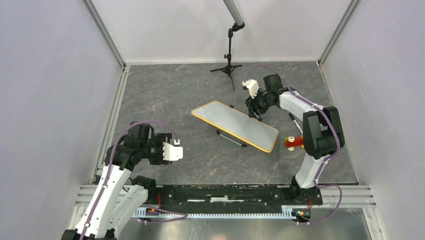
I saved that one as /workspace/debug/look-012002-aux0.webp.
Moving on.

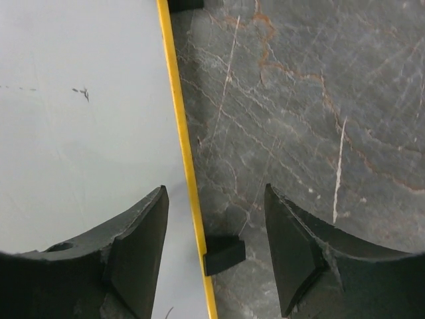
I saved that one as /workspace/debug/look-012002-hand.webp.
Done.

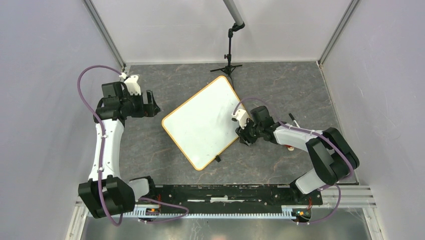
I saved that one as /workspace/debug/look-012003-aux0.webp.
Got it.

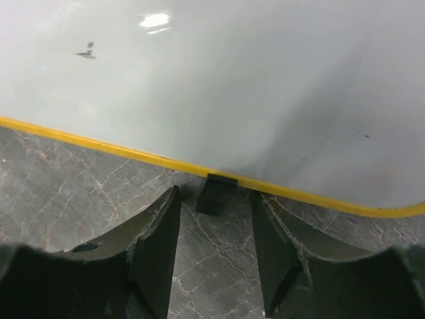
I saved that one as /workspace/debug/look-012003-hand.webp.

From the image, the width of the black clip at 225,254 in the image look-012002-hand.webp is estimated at 2.6 cm.
